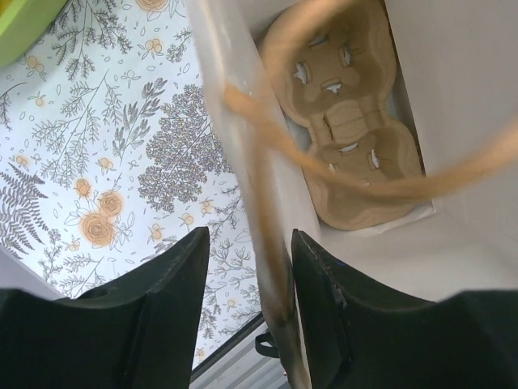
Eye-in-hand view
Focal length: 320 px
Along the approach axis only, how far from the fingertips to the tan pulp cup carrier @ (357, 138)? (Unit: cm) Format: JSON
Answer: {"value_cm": 16.6}
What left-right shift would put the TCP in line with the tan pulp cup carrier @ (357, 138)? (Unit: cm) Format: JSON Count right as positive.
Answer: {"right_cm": 10.4}
